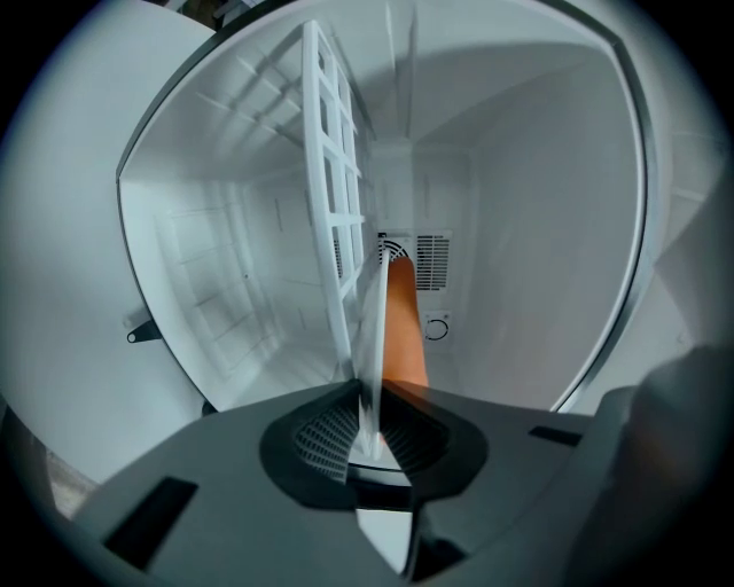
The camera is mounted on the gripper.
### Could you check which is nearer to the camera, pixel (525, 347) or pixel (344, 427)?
Pixel (344, 427).

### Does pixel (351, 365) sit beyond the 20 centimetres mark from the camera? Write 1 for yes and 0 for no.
0

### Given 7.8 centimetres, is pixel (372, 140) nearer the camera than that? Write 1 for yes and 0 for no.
0

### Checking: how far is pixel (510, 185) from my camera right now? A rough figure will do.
13 centimetres.

